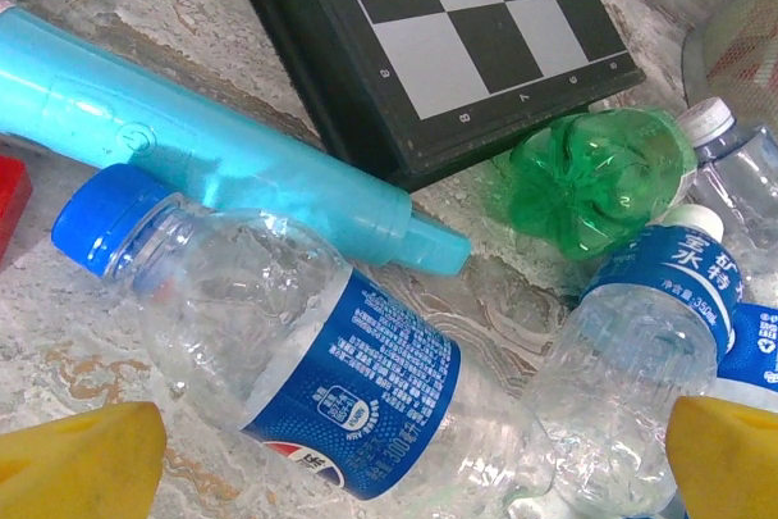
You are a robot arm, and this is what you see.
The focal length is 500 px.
If the camera were centred on the blue-capped bottle at 284,346 and should pan to centre the green bottle at 596,174, which pan direction would be an error, left or right?
1) left 2) right
Answer: 1) left
To swap the blue-capped bottle at 284,346 and the green bottle at 596,174, which way should someone at the camera slide the blue-capped bottle at 284,346, left or right?
1) right 2) left
Answer: 1) right
If they were exactly equal in size, which would fill less of the frame: the green bottle at 596,174 or the blue-capped bottle at 284,346?
1) the green bottle 2) the blue-capped bottle
Answer: 1) the green bottle
